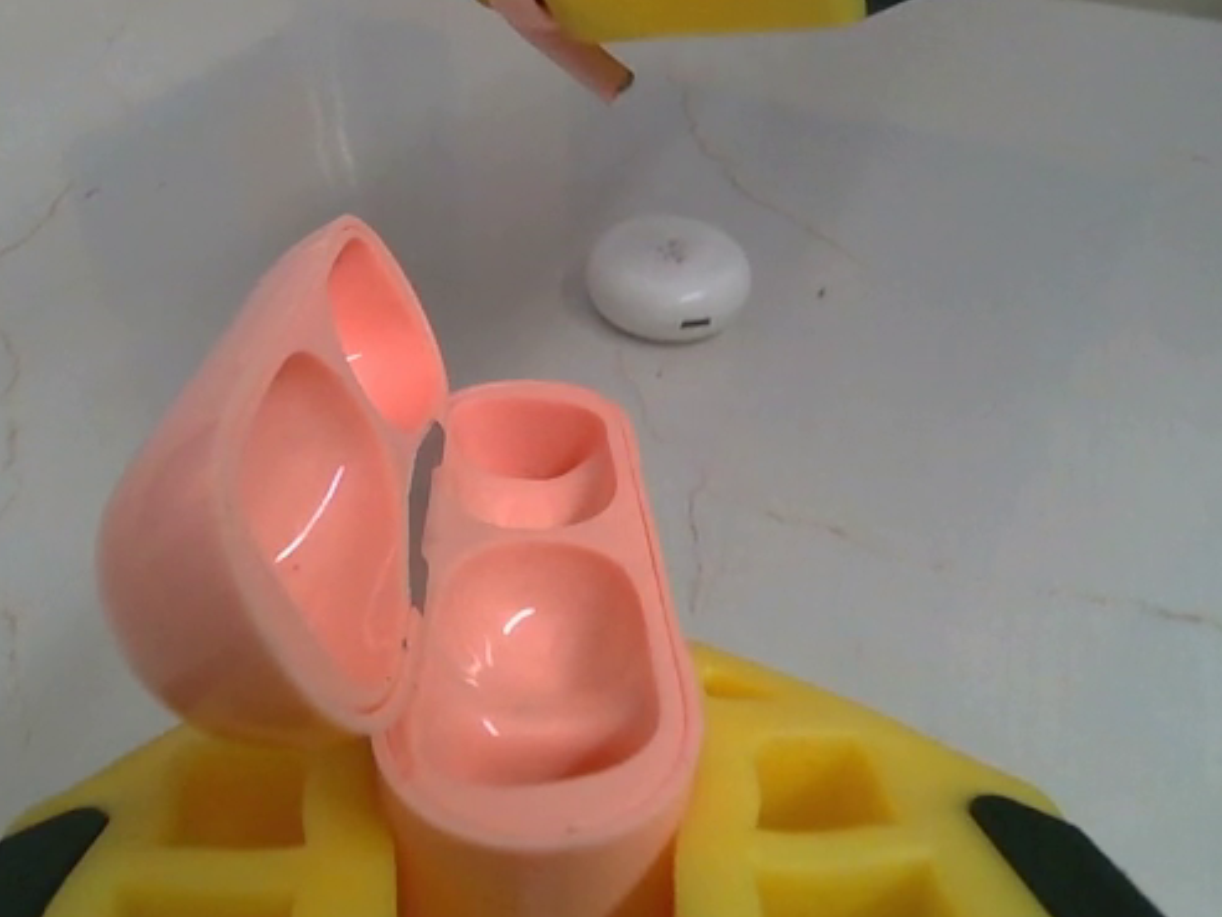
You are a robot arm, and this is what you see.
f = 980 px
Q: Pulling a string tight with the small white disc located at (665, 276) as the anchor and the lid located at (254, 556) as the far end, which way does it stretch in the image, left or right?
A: left
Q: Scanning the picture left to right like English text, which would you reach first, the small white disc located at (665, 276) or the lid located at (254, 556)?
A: the lid
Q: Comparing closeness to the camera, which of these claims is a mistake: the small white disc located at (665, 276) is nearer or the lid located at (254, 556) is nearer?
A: the small white disc is nearer
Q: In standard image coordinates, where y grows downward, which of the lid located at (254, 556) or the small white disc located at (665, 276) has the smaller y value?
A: the small white disc
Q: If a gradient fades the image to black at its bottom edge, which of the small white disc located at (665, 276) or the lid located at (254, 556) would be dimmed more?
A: the lid
